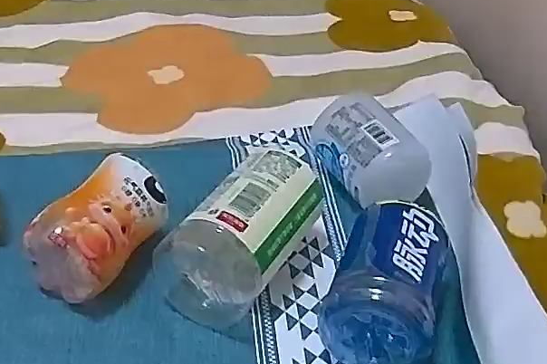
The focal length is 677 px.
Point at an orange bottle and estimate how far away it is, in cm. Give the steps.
Location: (98, 238)
Edge pixels: (36, 281), (157, 180)
Size in pixels = sqrt((157 - 36)^2 + (281 - 180)^2) = 158 px
Physical size ≈ 9.7 cm
Depth = focal length * physical size / size in pixels = 677 * 9.7 / 158 = 41.6 cm
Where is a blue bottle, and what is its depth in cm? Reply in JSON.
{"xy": [392, 290], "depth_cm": 33.7}
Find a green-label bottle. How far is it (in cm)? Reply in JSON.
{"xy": [243, 238], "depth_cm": 37.0}
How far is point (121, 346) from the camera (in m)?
0.39
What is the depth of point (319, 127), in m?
0.47
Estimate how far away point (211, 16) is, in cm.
104.2
